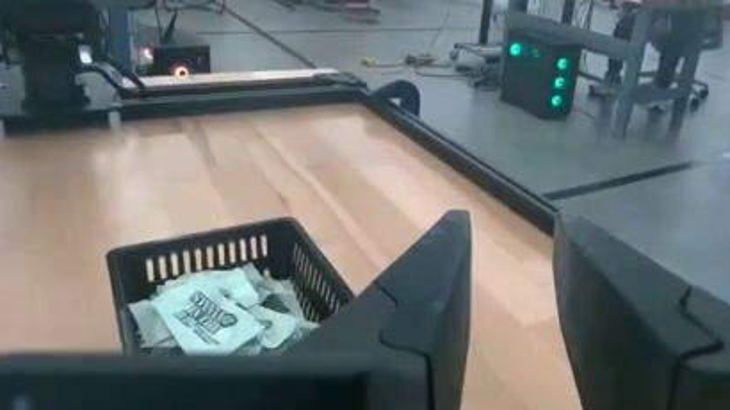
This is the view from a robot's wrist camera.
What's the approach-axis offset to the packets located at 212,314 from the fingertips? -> Approximately 6.0 in.
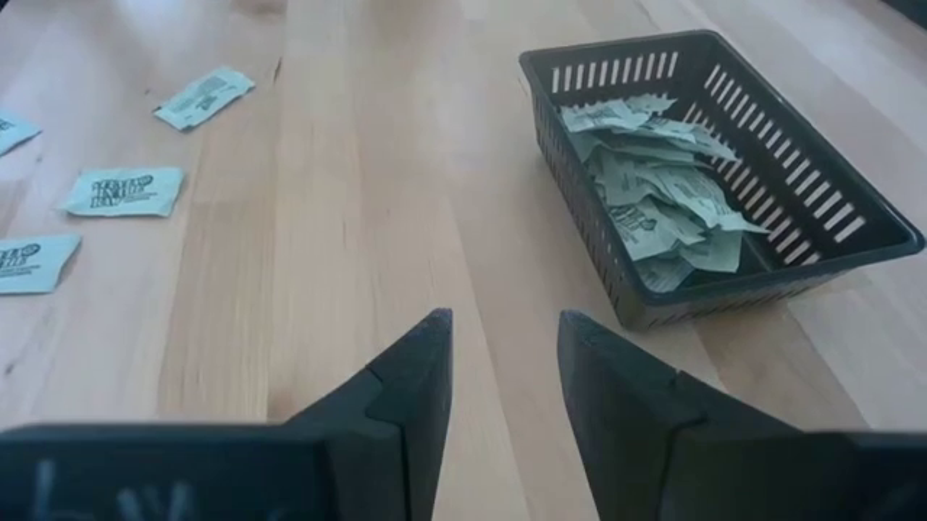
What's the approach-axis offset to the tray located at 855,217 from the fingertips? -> Approximately 3.4 in.
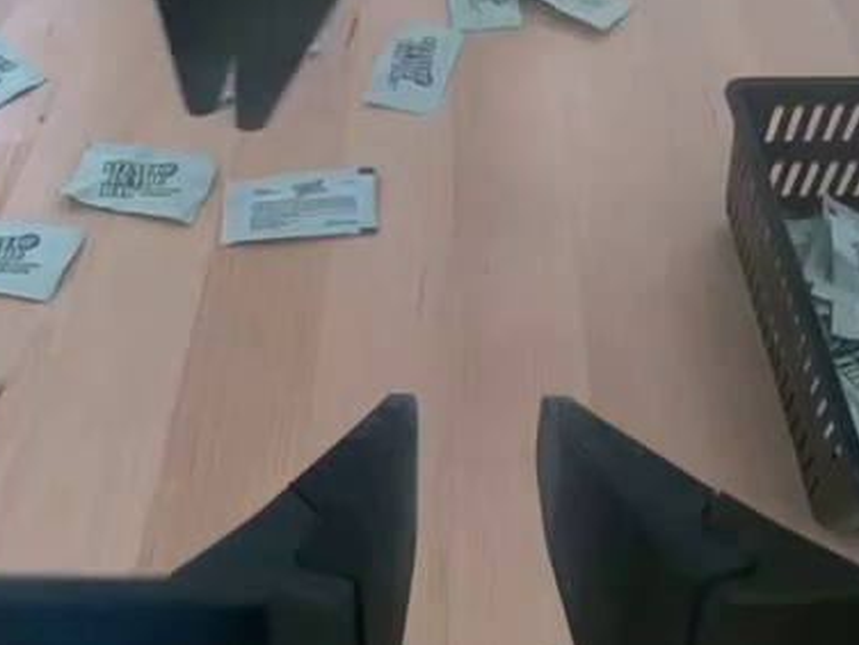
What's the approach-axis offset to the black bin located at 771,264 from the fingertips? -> Approximately 5.1 in.
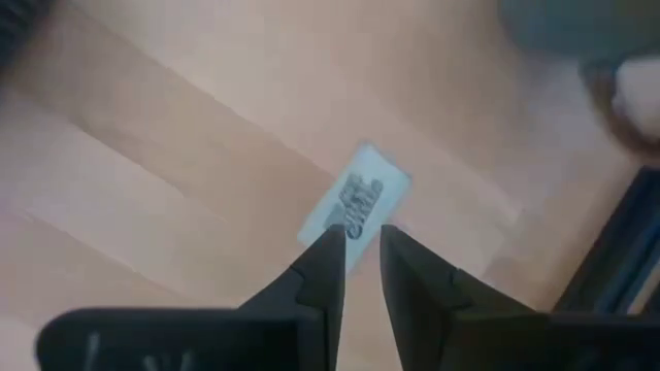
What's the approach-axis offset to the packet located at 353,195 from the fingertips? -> Approximately 2.8 in.
